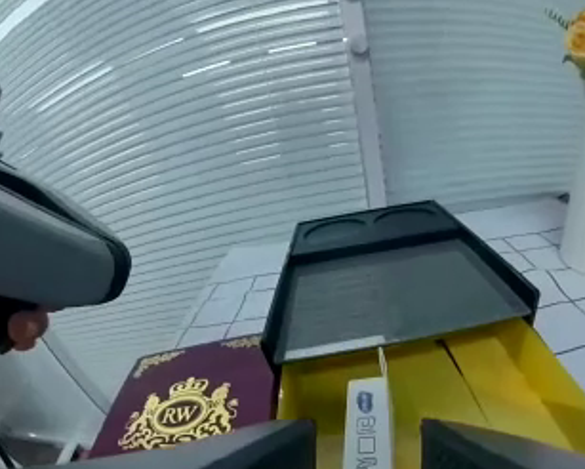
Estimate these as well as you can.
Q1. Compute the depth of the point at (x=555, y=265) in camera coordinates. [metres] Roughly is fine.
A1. 0.28 metres.

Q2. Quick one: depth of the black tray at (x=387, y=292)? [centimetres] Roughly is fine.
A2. 23 centimetres.

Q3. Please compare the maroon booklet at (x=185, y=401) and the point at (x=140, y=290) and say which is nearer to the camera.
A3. The maroon booklet at (x=185, y=401).

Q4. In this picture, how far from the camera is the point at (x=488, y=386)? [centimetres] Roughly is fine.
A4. 17 centimetres.

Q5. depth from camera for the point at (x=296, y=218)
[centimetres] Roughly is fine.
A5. 60 centimetres.

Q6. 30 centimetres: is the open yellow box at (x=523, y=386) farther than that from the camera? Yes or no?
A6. No.

